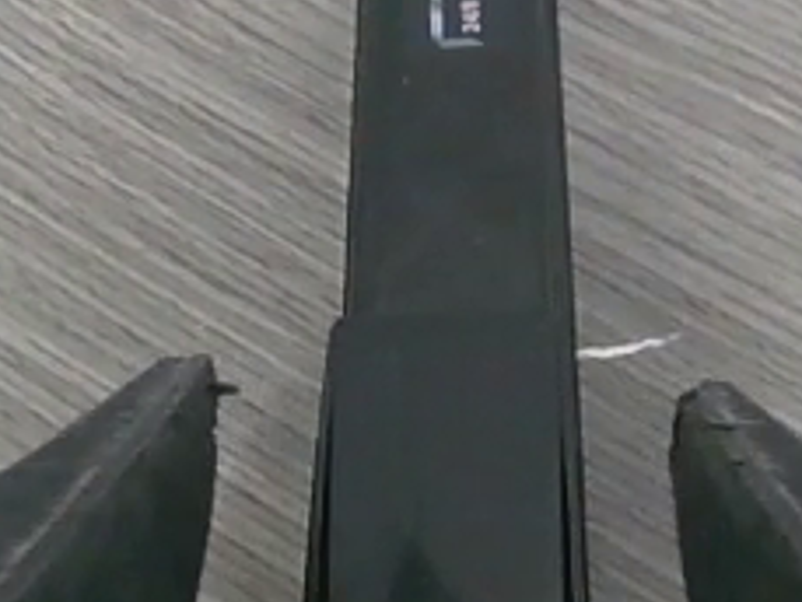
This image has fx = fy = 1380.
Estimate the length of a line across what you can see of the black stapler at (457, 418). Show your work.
Actual span ≈ 2.7 cm
Edge pixels: (320, 418), (579, 418)
Span in pixels = 579 − 320 = 259 px
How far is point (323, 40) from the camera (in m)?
0.224
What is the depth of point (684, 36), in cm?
22.3
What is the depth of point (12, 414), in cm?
20.3
